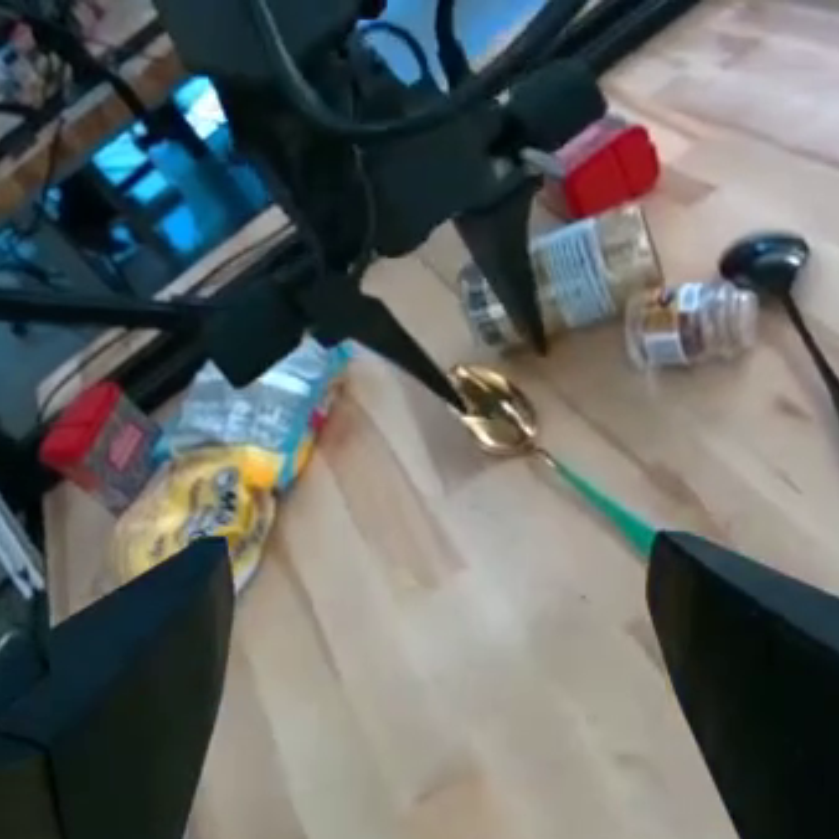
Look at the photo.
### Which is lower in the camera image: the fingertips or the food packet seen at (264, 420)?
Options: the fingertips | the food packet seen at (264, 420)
the fingertips

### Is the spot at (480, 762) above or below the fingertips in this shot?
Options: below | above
below

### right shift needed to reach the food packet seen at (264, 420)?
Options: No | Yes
No

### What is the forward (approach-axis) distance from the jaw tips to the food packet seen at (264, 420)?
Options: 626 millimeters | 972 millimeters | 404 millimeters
404 millimeters

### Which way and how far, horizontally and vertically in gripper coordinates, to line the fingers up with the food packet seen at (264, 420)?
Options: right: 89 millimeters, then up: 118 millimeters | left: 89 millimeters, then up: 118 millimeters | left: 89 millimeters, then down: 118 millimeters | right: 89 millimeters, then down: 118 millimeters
left: 89 millimeters, then down: 118 millimeters

